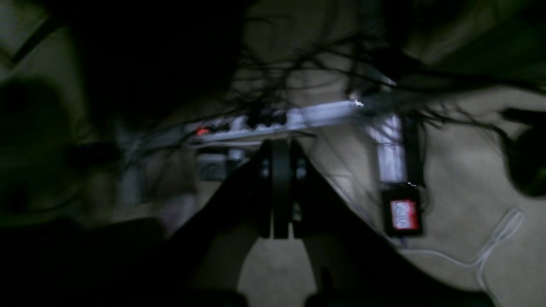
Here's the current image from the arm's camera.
Tell me the distance between the surface at (463,174) and the surface at (460,174).
0.3 inches
At what distance from the camera does the surface at (512,212) appear?
[A] 66.9 inches [B] 11.3 inches [C] 37.0 inches [D] 20.4 inches
[D] 20.4 inches
what depth is the surface at (460,174) at
[A] 20.9 inches [B] 10.8 inches
[A] 20.9 inches
Next, the distance between the surface at (477,219) and the surface at (512,212).
[A] 5.7 inches [B] 2.9 inches [C] 1.5 inches
[B] 2.9 inches
camera to the surface at (463,174) distance pls
[A] 20.9 inches [B] 40.7 inches
[A] 20.9 inches
